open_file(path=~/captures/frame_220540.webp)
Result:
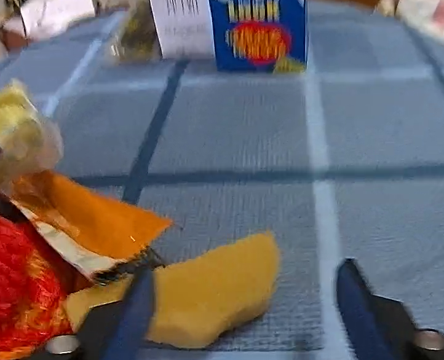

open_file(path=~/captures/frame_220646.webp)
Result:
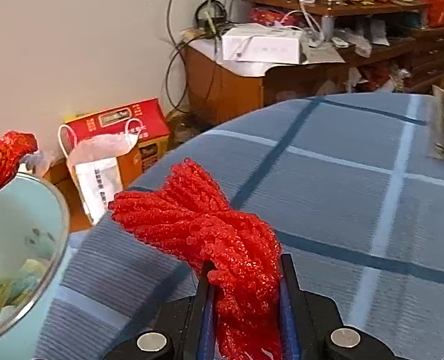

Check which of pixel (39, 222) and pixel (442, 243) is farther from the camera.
pixel (39, 222)
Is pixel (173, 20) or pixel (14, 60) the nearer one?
pixel (14, 60)
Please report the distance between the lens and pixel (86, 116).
1242 millimeters
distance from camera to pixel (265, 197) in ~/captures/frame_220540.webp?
199 millimeters
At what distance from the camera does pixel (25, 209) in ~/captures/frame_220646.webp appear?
363 millimeters
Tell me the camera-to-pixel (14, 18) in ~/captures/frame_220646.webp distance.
1054 millimeters
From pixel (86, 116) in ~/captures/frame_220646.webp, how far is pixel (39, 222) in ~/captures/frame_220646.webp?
953 millimeters
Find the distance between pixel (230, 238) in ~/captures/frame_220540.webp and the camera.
183 millimeters
